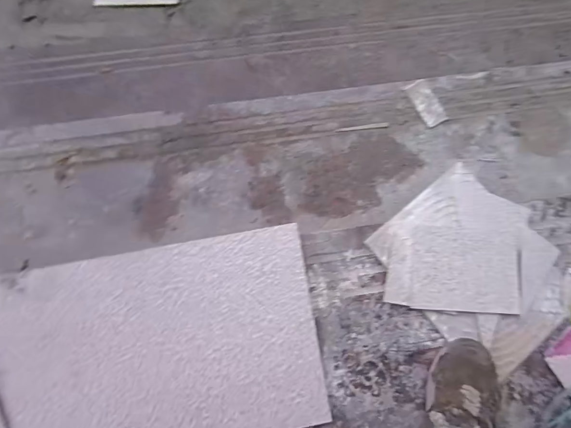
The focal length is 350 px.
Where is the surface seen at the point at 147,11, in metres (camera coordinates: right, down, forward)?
(-0.531, -0.795, 1.416)

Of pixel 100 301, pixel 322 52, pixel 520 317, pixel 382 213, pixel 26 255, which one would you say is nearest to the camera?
pixel 520 317

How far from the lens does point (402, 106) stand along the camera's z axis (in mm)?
806

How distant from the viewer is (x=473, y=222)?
545 mm

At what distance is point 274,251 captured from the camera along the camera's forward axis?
56.3cm

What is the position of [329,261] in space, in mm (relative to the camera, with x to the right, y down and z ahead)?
(74, 76, 562)

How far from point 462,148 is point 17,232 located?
105.7 centimetres

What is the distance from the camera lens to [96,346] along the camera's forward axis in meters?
0.57

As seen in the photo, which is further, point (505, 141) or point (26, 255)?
point (26, 255)

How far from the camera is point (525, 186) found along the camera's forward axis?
0.76m

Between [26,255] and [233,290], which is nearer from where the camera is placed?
[233,290]

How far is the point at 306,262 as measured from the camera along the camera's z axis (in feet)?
1.84

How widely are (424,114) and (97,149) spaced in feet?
2.57

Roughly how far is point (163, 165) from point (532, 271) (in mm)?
770

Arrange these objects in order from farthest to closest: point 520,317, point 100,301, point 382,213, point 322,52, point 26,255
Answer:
point 322,52 > point 26,255 > point 382,213 > point 100,301 > point 520,317

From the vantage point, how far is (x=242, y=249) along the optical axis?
0.57m

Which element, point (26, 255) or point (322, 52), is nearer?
point (26, 255)

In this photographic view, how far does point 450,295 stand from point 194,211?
55.5 cm

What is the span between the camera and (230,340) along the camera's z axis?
54.9 centimetres

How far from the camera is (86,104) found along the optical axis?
1147 mm

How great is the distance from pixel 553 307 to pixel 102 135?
998 millimetres

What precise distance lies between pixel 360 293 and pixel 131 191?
1.908 ft

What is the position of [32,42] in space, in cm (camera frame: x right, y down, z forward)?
(-98.2, -67.4, 147.0)
